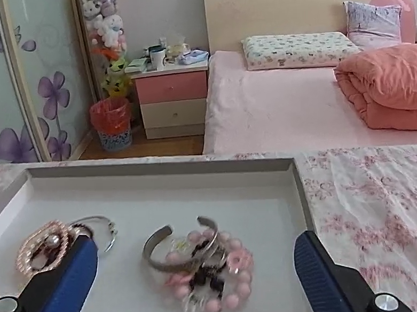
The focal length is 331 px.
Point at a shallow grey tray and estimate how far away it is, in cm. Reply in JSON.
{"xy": [164, 173], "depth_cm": 36.0}
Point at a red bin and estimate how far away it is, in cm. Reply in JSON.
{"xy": [110, 120], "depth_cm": 196.1}
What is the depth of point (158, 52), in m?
1.992
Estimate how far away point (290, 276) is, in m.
0.241
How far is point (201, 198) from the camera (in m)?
0.343
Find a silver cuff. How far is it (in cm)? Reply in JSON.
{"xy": [161, 242], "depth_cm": 29.5}
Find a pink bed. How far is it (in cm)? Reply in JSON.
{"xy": [276, 105], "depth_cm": 130.3}
